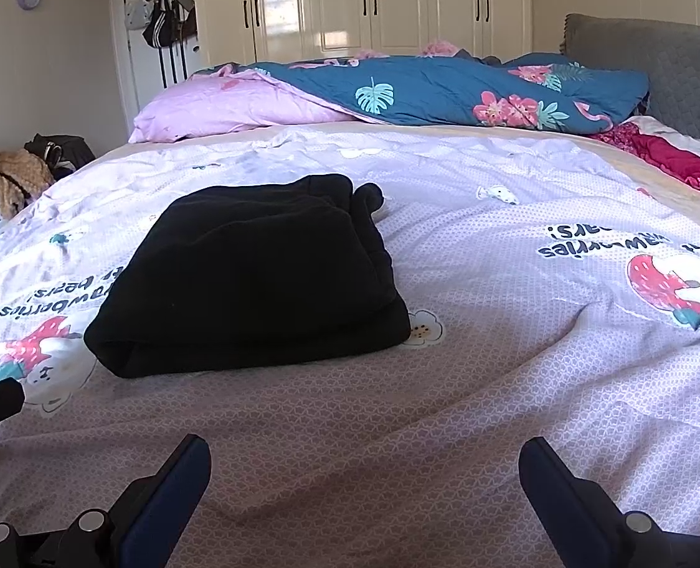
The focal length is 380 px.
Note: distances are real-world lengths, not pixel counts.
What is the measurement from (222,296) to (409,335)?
11.4cm

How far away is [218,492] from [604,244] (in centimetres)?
39.8

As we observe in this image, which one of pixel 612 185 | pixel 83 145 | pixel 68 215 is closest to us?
pixel 612 185

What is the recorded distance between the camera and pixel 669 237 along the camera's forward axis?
13.93 inches

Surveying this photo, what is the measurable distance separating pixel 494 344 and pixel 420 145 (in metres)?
0.508

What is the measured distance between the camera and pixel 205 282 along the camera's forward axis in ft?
0.727

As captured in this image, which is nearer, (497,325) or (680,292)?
(497,325)

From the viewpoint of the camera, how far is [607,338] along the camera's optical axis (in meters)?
0.200

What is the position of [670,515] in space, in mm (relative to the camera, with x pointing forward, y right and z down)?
(100, 143, 97)

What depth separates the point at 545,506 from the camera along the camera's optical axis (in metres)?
0.077

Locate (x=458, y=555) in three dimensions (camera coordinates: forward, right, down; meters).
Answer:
(0.110, 0.040, 0.099)

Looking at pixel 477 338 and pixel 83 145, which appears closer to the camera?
pixel 477 338

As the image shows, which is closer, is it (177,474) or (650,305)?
(177,474)

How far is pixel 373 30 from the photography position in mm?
2289

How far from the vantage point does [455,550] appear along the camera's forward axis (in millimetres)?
112

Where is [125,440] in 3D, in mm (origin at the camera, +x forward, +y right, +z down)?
(167, -122, 79)

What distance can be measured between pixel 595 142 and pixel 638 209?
738 millimetres

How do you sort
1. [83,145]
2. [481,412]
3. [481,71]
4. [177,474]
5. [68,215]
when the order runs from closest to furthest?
[177,474] < [481,412] < [68,215] < [481,71] < [83,145]

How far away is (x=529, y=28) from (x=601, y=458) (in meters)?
3.192

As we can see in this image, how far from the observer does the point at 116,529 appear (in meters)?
0.056

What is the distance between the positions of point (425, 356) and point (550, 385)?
2.83 inches

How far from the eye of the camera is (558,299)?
259 millimetres

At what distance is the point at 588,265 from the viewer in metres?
0.304
